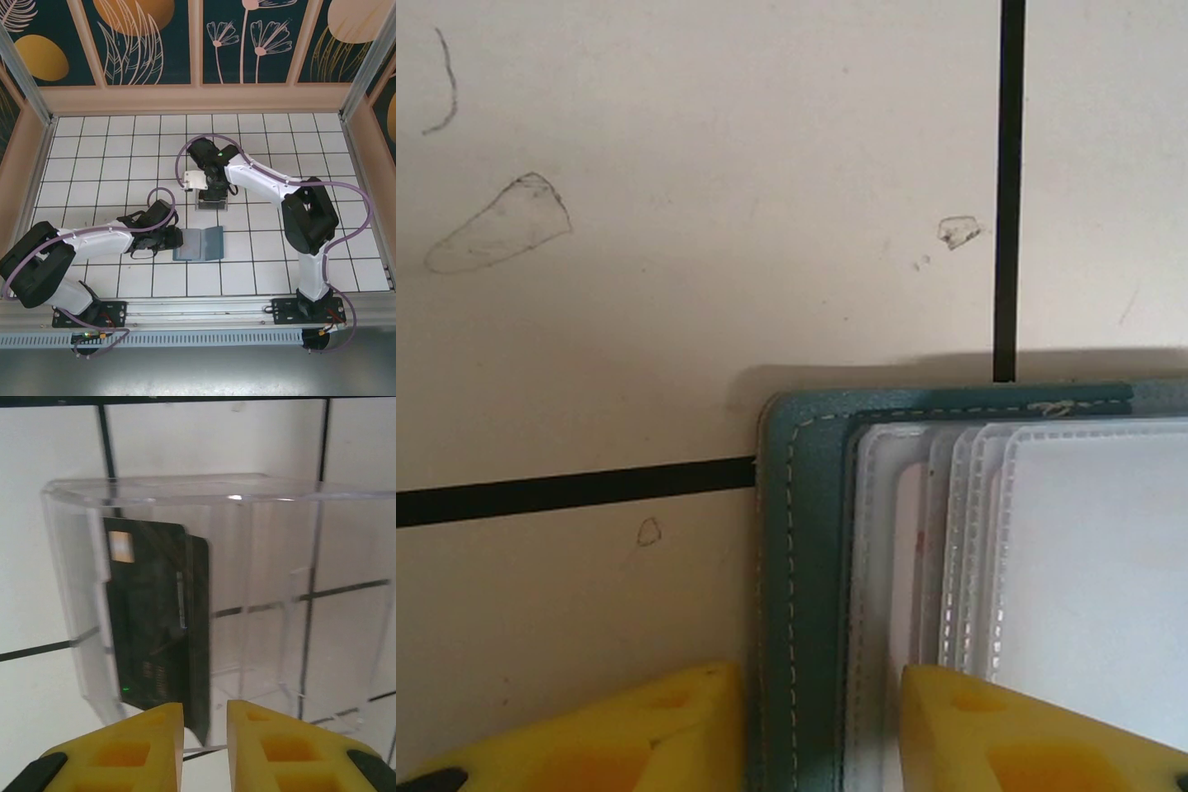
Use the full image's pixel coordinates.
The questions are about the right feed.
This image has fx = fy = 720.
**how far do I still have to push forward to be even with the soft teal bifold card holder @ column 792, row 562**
about 0.6cm

